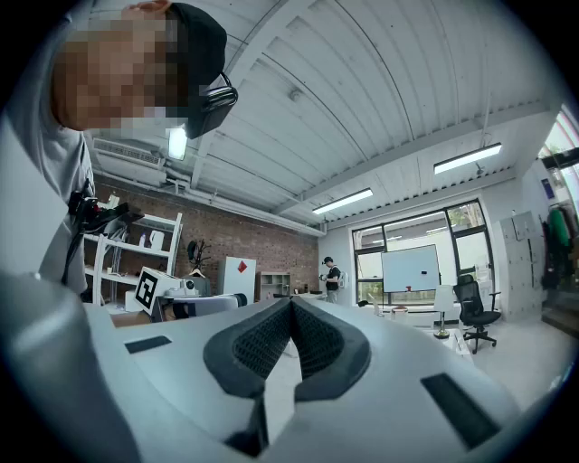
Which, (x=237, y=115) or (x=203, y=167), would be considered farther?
(x=203, y=167)

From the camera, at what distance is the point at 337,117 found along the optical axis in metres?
1.235

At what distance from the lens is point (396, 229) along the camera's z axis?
3187 millimetres

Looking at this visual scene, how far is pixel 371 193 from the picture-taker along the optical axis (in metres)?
2.015

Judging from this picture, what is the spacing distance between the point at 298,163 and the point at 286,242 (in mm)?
2234

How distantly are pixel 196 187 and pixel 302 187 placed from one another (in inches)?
91.17

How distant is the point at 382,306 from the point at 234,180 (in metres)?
4.537

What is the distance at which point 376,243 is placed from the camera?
349.9 cm

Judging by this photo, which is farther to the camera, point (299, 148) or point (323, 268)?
point (323, 268)

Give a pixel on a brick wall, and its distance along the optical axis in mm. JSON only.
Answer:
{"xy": [239, 243], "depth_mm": 2850}

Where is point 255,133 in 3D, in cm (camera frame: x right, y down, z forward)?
(-43.5, -126.1, 150.2)

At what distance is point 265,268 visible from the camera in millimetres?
3148

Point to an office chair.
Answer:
(476, 312)

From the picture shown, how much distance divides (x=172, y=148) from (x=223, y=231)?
1818 mm

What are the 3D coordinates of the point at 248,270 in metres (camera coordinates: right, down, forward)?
(-0.698, 0.672, 2.211)

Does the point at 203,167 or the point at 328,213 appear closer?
the point at 203,167

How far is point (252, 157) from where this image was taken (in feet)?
6.290

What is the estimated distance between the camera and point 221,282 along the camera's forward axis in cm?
207.4

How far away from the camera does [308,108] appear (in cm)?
117.4
